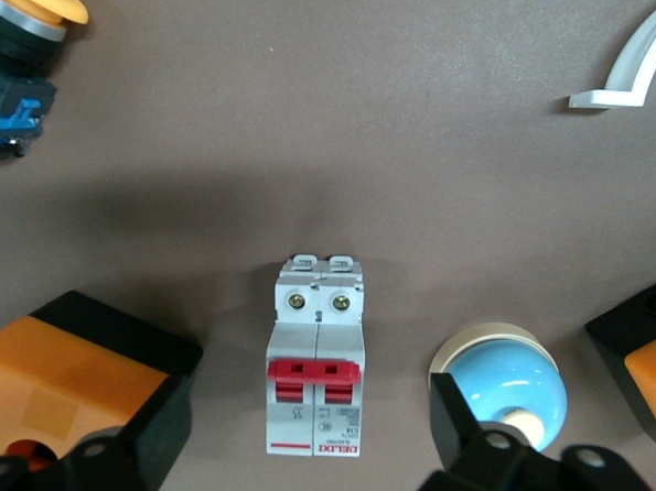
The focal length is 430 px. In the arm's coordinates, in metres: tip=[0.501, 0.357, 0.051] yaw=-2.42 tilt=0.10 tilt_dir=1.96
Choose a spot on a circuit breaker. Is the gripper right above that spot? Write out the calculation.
Circuit breaker: at (318, 356)
Where the gripper would land: (309, 383)
Offset right in the image ≈ 0.004 m
Offset up in the image ≈ 0.015 m
Image right, in the arm's axes = (cos(yaw), sin(yaw)) = (cos(-2.42), sin(-2.42)) = (-0.751, -0.661)
Image up, in the arm's axes = (-sin(yaw), cos(yaw)) = (0.661, -0.751)
Move = offset right · image right + offset up · image up = 0.004 · (-0.751, -0.661) + 0.015 · (0.661, -0.751) = (0.007, -0.014) m
Target = tip + move = (0.501, 0.357) + (0.007, -0.014) = (0.508, 0.343) m
Distance to move = √(0.007² + (-0.014)²) = 0.016 m
Lined up (within 0.02 m)? 0.016 < 0.02, so yes
